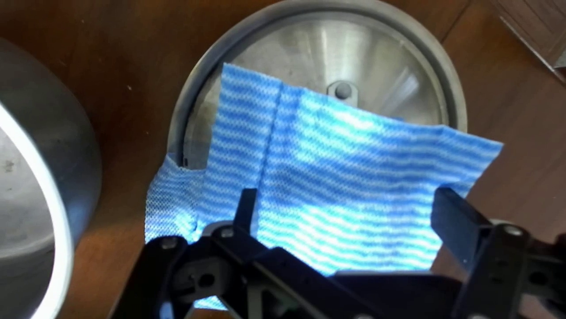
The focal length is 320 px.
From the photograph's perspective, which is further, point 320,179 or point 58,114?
point 320,179

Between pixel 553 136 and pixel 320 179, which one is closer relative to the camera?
pixel 320 179

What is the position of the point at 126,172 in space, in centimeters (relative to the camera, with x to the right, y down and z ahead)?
(-9.3, 0.6, 19.1)

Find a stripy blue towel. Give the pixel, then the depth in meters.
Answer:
[349,177], 0.171 meters

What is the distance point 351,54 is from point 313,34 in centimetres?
2.5

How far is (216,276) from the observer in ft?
0.377

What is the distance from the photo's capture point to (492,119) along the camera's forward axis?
0.740ft

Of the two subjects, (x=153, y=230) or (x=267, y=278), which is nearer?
(x=267, y=278)

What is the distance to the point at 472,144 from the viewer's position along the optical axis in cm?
16.2

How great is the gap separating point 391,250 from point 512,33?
158mm

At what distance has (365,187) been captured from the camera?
0.565 ft

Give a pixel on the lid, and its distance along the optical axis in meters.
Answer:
[319, 56], 0.186 meters

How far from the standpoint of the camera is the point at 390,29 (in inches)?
7.41

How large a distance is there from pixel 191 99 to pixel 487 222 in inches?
6.06

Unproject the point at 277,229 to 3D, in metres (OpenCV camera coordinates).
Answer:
(-0.004, 0.038, 0.182)

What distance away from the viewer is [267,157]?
0.167 meters

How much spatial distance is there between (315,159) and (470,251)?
0.259 feet

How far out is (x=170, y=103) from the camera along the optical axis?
0.598 feet

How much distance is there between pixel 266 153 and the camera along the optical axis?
166 mm
